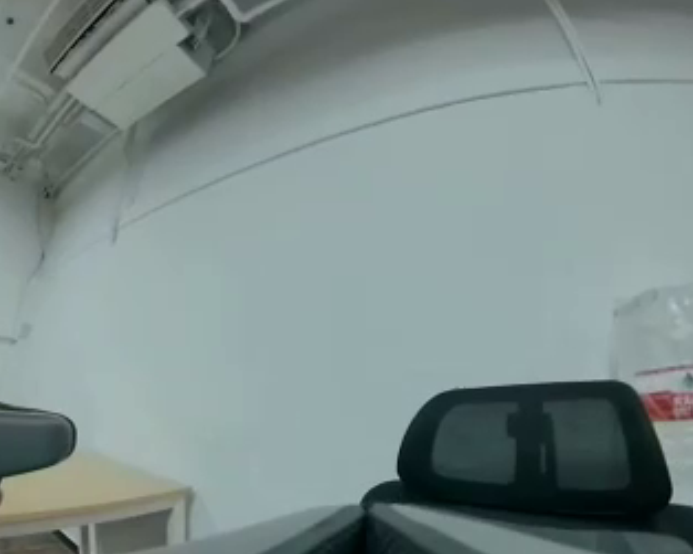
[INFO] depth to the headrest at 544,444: 323 mm
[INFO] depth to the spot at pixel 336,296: 981 mm
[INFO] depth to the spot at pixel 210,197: 1460 mm
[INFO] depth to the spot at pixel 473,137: 971 mm
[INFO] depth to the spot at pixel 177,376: 1188 mm
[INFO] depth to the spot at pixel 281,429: 910 mm
